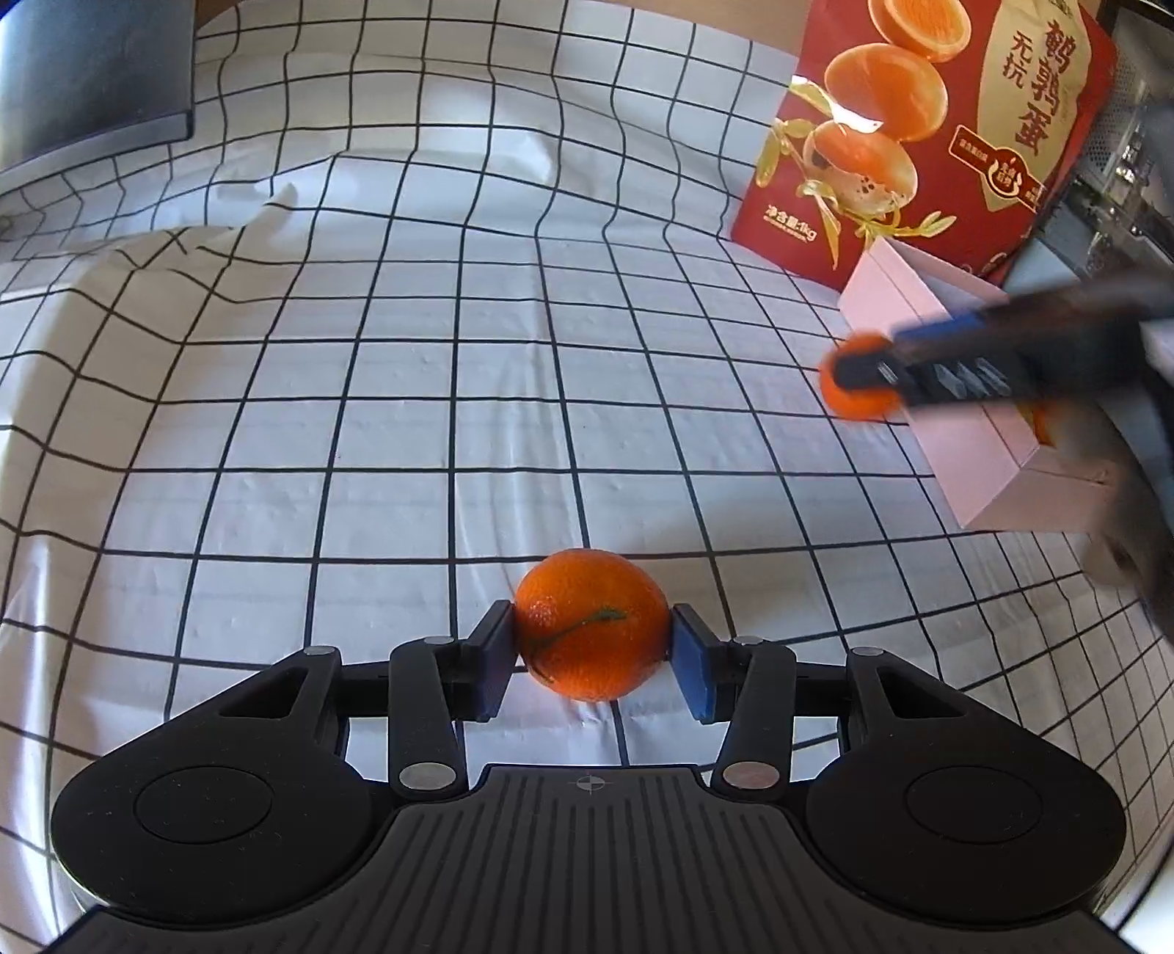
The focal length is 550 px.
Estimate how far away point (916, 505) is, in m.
0.248
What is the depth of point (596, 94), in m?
0.330
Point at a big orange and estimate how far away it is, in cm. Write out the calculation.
Location: (588, 614)
Opposite edges: (592, 550), (592, 701)
Span in pixels = 701 - 550 = 151 px
True span ≈ 4.0 cm
Depth = focal length × true span / span in pixels = 550 × 4.0 / 151 = 14.6 cm
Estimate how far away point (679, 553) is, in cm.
20.1
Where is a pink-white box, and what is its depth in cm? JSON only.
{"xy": [1000, 478], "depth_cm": 21.9}
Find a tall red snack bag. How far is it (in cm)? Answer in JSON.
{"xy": [927, 124], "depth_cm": 26.2}
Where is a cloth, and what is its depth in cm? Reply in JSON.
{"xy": [430, 323], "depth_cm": 25.5}
